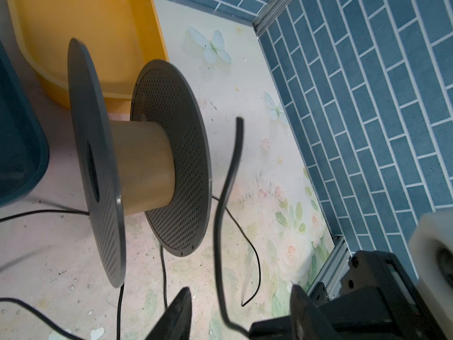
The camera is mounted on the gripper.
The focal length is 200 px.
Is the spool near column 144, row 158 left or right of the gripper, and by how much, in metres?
0.083 m to the left
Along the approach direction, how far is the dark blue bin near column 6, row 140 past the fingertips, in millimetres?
approximately 159 mm
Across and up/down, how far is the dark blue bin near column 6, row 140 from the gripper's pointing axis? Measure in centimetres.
25.9 cm to the left; 2.7 cm up
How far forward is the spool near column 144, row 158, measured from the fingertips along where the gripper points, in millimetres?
approximately 106 mm
